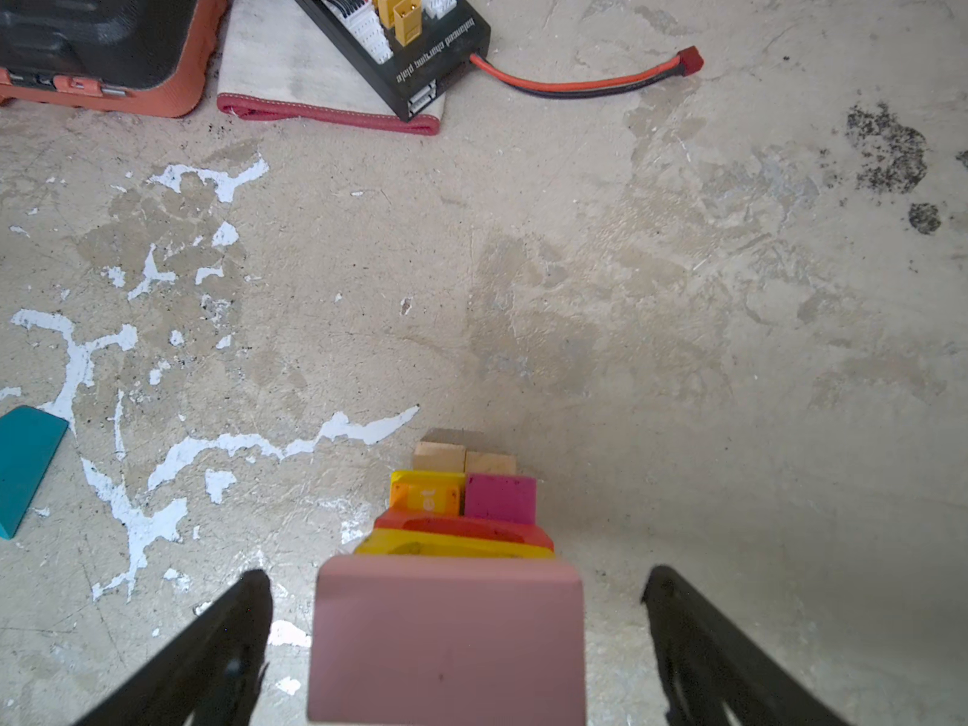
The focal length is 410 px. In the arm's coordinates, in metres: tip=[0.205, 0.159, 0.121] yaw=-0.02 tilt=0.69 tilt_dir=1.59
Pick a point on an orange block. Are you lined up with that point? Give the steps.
Orange block: at (425, 500)
Spot straight below the gripper: (451, 594)
Gap right in the picture: about -0.013 m
Gap up in the picture: about 0.013 m
Picture right, in the arm's axes = (cos(yaw), sin(yaw)) = (cos(-0.02), sin(-0.02)) = (1.000, -0.020)
Picture up, in the arm's axes = (-sin(yaw), cos(yaw)) = (0.020, 1.000)
Move = gap right * picture right + gap up * picture up = -0.013 * (1.000, -0.020) + 0.013 * (0.020, 1.000) = (-0.013, 0.013) m
New position = tip + move = (0.205, 0.159) + (-0.013, 0.013) = (0.192, 0.172) m
Distance to move = sqrt((-0.013)^2 + 0.013^2) = 0.018 m
Lined up (within 0.02 m)? 0.018 < 0.02, so yes
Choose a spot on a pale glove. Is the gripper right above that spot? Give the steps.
Pale glove: at (303, 68)
Spot straight below the gripper: (451, 594)
Gap right in the picture: about -0.090 m
Gap up in the picture: about 0.238 m
Picture right, in the arm's axes = (cos(yaw), sin(yaw)) = (cos(-0.02), sin(-0.02)) = (1.000, -0.020)
Picture up, in the arm's axes = (-sin(yaw), cos(yaw)) = (0.020, 1.000)
Move = gap right * picture right + gap up * picture up = -0.090 * (1.000, -0.020) + 0.238 * (0.020, 1.000) = (-0.085, 0.240) m
New position = tip + move = (0.205, 0.159) + (-0.085, 0.240) = (0.120, 0.399) m
Distance to move = sqrt((-0.085)^2 + 0.240^2) = 0.255 m
Lined up (within 0.02 m)? 0.255 >= 0.02, so no
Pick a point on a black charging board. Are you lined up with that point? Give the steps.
Black charging board: at (420, 46)
Spot straight below the gripper: (451, 594)
Gap right in the picture: about -0.020 m
Gap up in the picture: about 0.236 m
Picture right, in the arm's axes = (cos(yaw), sin(yaw)) = (cos(-0.02), sin(-0.02)) = (1.000, -0.020)
Picture up, in the arm's axes = (-sin(yaw), cos(yaw)) = (0.020, 1.000)
Move = gap right * picture right + gap up * picture up = -0.020 * (1.000, -0.020) + 0.236 * (0.020, 1.000) = (-0.015, 0.236) m
New position = tip + move = (0.205, 0.159) + (-0.015, 0.236) = (0.190, 0.395) m
Distance to move = sqrt((-0.015)^2 + 0.236^2) = 0.236 m
Lined up (within 0.02 m)? 0.236 >= 0.02, so no
